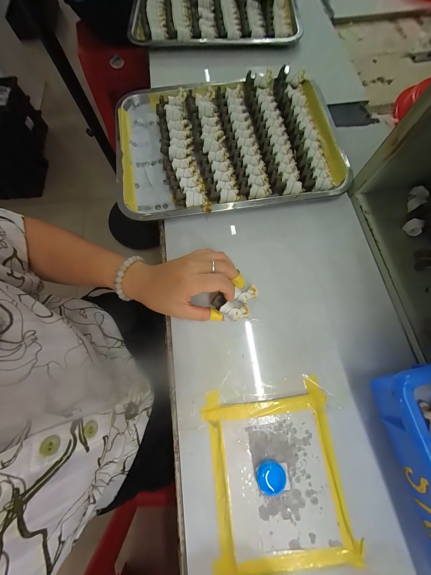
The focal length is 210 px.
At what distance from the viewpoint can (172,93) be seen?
14.00 inches

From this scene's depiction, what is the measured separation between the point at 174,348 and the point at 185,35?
1.977 ft

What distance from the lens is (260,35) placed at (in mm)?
414

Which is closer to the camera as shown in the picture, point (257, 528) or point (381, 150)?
point (257, 528)

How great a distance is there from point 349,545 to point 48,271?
1.498 ft

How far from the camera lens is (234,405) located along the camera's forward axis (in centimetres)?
24.1

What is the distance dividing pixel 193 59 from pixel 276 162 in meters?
0.364

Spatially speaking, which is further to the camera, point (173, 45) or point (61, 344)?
point (173, 45)

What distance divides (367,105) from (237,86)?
0.246m

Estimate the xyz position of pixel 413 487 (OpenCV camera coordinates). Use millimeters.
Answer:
(193, 195, 201)

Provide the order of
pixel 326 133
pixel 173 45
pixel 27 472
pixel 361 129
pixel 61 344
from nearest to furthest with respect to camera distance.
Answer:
pixel 27 472 → pixel 61 344 → pixel 326 133 → pixel 361 129 → pixel 173 45

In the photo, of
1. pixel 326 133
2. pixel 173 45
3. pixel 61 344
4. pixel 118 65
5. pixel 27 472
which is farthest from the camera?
pixel 118 65

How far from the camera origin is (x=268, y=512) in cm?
21.4

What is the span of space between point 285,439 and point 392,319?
0.199 metres

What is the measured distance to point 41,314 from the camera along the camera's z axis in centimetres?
19.5

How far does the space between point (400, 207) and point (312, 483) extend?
1.225 ft

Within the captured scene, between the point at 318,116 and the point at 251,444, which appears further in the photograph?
the point at 318,116

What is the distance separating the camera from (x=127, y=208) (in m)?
0.295

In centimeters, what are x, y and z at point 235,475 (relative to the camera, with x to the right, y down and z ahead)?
(2.2, 20.3, 22.3)

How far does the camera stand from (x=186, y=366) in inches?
10.23

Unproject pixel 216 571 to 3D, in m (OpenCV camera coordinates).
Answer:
(0.001, 0.278, 0.202)

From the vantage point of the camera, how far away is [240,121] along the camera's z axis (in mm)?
338

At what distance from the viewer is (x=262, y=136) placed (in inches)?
13.06
